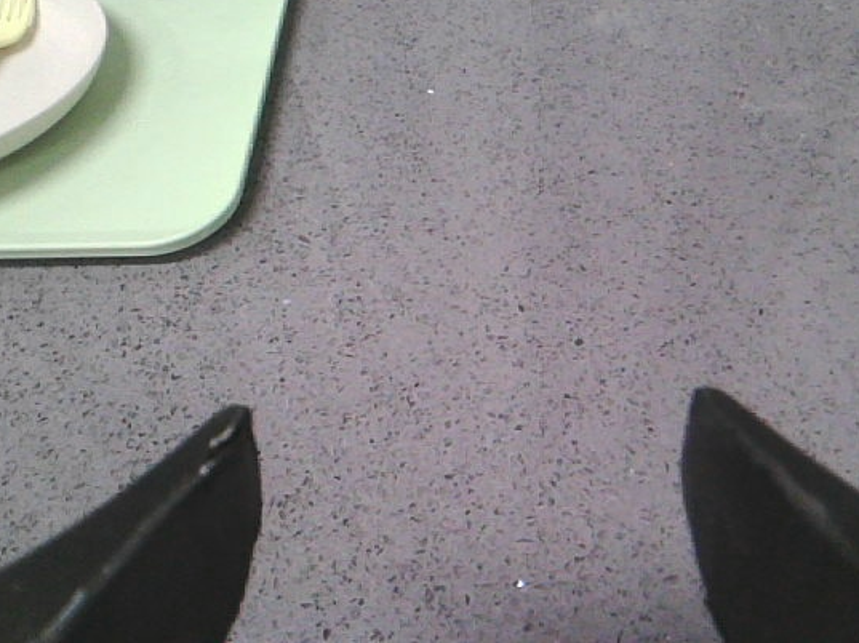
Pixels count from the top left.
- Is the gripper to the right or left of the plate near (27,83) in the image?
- Right
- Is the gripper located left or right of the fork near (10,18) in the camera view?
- Right
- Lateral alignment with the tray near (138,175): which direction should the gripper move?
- Left
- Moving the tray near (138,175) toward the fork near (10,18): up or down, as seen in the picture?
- Up
